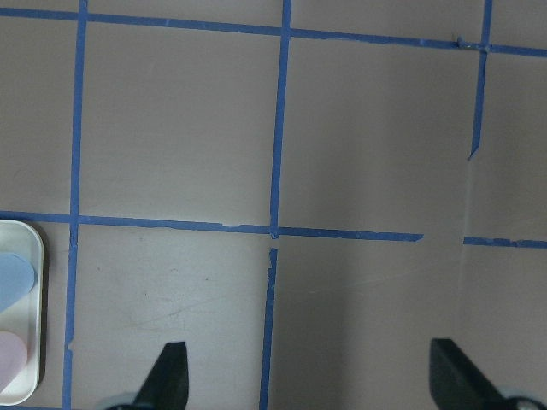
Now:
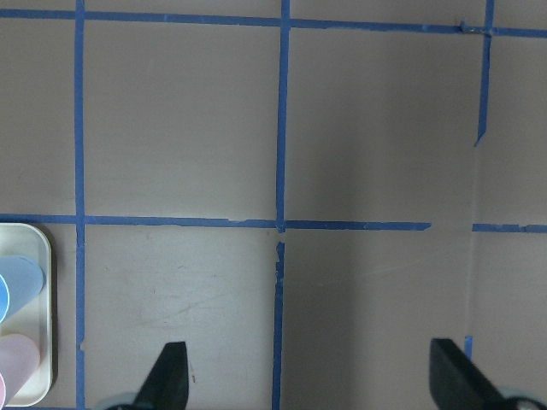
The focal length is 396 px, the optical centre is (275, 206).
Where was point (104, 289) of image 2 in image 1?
[95, 289]
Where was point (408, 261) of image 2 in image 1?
[399, 272]
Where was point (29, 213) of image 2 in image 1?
[23, 210]
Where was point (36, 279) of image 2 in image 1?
[27, 277]
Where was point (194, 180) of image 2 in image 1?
[189, 184]
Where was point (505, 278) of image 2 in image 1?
[495, 291]
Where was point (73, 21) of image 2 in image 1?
[76, 22]
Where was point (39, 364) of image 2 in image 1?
[26, 363]
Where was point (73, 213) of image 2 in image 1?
[68, 213]
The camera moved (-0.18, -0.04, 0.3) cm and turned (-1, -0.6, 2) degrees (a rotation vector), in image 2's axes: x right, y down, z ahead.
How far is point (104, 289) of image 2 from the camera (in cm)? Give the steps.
In image 1: (95, 289)
Lens distortion: small
Without the rotation = (95, 289) rotated by (1, 0.6, -2) degrees = (103, 288)
Parallax in x = 103 - 104 = -1 px, too small to triangulate
Depth by eye ~ 47.6 cm
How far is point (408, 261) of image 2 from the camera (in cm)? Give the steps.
In image 1: (399, 272)
Lens distortion: small
Without the rotation = (399, 272) rotated by (1, 0.6, -2) degrees = (405, 261)
Parallax in x = 405 - 408 = -3 px, too small to triangulate
Depth by eye ~ 48.8 cm
